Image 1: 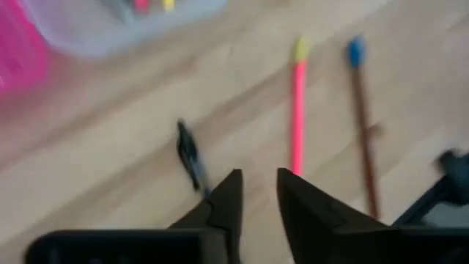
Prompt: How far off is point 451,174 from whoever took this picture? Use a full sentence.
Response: Point 451,174 sits 0.256 m from the camera.

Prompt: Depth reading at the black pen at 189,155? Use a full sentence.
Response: Seen from the camera, the black pen at 189,155 lies at a depth of 0.180 m.

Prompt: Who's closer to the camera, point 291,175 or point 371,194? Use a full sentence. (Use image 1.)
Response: In the depth comparison of point 291,175 and point 371,194, the closer one is point 291,175.

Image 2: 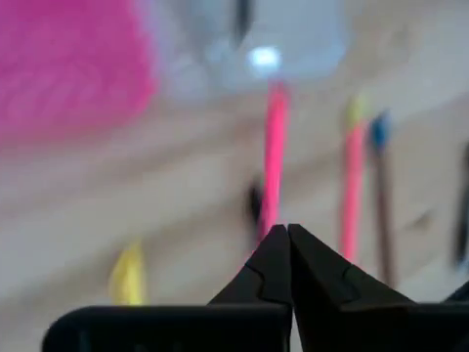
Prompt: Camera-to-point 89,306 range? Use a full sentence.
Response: The camera sees point 89,306 at a depth of 0.200 m.

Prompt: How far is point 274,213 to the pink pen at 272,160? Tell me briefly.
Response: Straight-line distance, point 274,213 to the pink pen at 272,160: 0.041 m.

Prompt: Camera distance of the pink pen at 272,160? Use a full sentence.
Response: The pink pen at 272,160 lies at roughly 0.249 m from the camera.

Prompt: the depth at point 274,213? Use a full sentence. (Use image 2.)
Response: The distance between the lens and point 274,213 is 0.247 m.

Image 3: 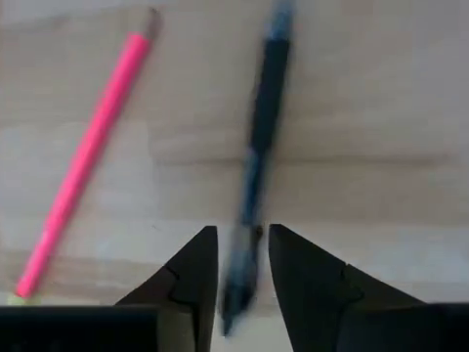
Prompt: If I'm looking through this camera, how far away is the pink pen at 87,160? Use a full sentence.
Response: The z-distance from the camera to the pink pen at 87,160 is 0.135 m.

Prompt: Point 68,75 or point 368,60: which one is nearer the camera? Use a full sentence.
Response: Of point 368,60 and point 68,75, the one nearer the lens is point 368,60.

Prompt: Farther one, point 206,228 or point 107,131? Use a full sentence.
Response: Looking at point 206,228 and point 107,131, the one further back is point 107,131.

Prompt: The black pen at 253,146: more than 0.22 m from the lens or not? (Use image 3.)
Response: no

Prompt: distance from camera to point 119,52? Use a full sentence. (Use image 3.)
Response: Relative to the camera, point 119,52 sits at a depth of 0.122 m.

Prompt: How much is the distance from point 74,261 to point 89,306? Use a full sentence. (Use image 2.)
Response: Point 74,261 and point 89,306 are 0.030 m apart.

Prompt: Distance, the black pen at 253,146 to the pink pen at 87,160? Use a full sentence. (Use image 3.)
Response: The real-world distance between the black pen at 253,146 and the pink pen at 87,160 is approximately 0.074 m.

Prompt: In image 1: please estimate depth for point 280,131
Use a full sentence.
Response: Along the camera's viewing axis, point 280,131 is 0.205 m out.

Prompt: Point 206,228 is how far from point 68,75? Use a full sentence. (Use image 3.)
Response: A string stretched from point 68,75 to point 206,228 would measure 0.089 m.

